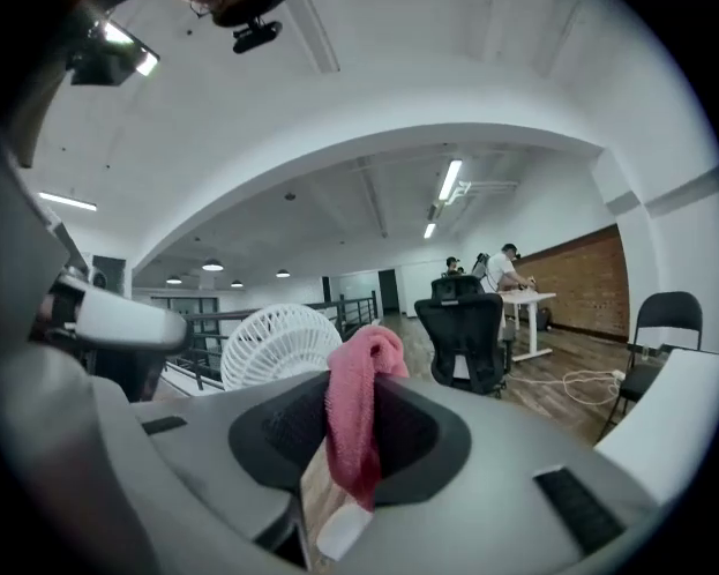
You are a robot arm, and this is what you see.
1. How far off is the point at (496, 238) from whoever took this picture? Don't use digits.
Three hundred forty-three centimetres.
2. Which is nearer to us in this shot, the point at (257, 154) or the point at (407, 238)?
The point at (257, 154).
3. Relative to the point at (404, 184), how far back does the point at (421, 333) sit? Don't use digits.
Fifty-four centimetres.
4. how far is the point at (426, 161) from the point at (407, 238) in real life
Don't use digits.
Two hundred eighty centimetres.
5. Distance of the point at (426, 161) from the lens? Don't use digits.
Two hundred sixty centimetres.
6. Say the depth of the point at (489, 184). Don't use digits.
Two hundred thirty-eight centimetres.
